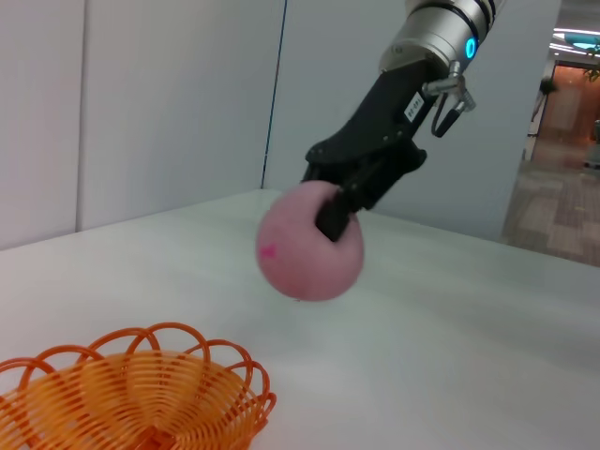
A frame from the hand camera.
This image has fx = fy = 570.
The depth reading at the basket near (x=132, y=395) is 12 inches.
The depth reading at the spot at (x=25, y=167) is 20 inches.
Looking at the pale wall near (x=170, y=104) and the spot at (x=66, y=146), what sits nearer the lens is the spot at (x=66, y=146).
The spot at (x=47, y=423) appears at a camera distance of 10 inches.
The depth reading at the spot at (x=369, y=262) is 24 inches.
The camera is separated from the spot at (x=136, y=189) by 25 inches.
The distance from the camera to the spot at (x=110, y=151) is 23 inches.
